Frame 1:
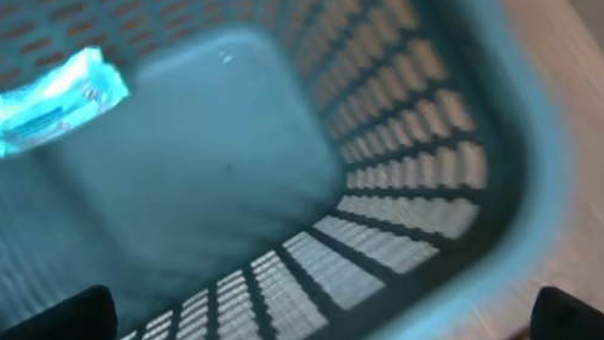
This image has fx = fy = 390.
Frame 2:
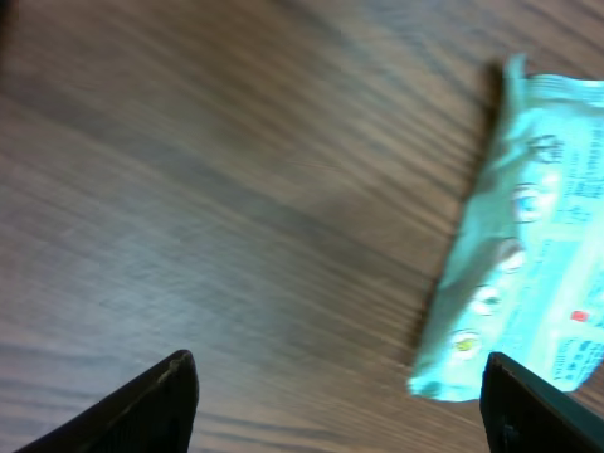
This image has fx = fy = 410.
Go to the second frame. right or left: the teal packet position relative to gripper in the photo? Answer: right
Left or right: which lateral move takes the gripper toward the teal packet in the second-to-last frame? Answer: left
